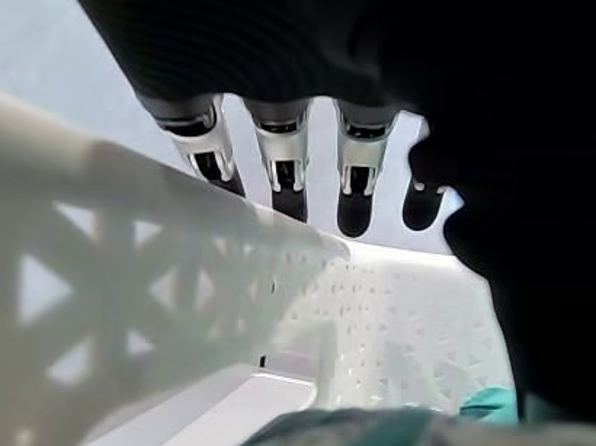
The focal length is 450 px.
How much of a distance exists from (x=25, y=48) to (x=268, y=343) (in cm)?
55.8

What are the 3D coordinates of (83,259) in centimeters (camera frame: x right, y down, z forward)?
(-2.9, 0.5, 6.5)

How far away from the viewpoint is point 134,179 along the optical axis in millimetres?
73

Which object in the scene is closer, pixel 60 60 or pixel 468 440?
pixel 468 440

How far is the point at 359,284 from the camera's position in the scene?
7.80 inches

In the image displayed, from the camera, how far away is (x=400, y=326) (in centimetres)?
20.3

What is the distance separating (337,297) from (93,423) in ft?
0.445

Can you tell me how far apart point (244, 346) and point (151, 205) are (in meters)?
0.058

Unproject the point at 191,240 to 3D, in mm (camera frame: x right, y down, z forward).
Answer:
(-20, 4, 90)

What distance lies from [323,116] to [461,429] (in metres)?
0.423

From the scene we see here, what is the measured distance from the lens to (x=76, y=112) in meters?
0.550

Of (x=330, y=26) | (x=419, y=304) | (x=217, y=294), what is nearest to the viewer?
(x=330, y=26)

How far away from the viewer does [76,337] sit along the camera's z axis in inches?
2.49

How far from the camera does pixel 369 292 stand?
0.654 ft

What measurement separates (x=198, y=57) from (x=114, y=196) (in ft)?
0.080

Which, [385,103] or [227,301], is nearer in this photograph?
[385,103]

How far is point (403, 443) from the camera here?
62 mm

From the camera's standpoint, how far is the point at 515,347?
0.073m

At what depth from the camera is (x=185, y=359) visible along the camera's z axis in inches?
3.67

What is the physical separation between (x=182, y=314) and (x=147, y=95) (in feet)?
0.140

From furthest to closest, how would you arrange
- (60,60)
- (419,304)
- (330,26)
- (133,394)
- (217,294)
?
(60,60)
(419,304)
(217,294)
(133,394)
(330,26)

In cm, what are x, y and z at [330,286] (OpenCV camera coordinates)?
(1.3, 2.6, 17.9)

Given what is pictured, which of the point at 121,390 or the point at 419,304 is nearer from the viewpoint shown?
the point at 121,390
